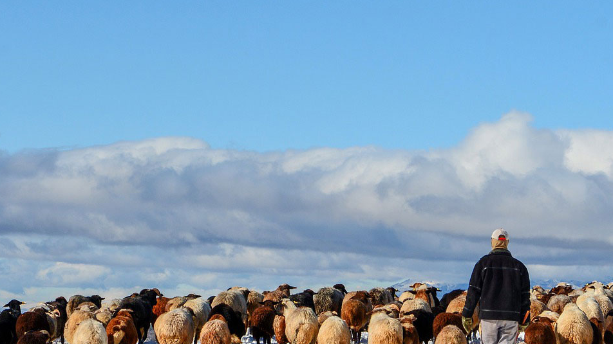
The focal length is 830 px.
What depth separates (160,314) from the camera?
81.1ft

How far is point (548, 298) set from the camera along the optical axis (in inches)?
1170

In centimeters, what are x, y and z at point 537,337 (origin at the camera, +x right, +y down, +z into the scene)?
(490, 351, 1754)

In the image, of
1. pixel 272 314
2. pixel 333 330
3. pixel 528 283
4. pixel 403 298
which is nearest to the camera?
pixel 528 283

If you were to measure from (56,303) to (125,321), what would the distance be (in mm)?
9427

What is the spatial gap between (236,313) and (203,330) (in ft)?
11.5

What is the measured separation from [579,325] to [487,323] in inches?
143

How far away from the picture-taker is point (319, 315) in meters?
24.5

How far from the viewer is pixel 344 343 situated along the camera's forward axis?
18360 mm

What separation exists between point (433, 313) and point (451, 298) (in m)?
4.39

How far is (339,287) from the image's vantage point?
1201 inches

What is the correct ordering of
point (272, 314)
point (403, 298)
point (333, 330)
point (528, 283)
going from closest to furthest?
point (528, 283) < point (333, 330) < point (272, 314) < point (403, 298)

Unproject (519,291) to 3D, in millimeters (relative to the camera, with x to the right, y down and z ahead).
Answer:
(3947, 2231, 15377)

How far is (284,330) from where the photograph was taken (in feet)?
68.3

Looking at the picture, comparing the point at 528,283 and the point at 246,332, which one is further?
the point at 246,332

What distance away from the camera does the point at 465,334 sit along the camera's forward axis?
19.5 meters

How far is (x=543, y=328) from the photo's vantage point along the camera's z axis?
1755cm

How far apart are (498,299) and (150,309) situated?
14652 millimetres

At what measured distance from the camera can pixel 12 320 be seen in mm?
23429

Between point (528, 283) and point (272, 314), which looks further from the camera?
point (272, 314)

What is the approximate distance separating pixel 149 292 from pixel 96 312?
6453 millimetres

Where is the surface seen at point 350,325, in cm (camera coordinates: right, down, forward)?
(128, 450, 2414)

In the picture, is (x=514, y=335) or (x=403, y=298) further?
(x=403, y=298)
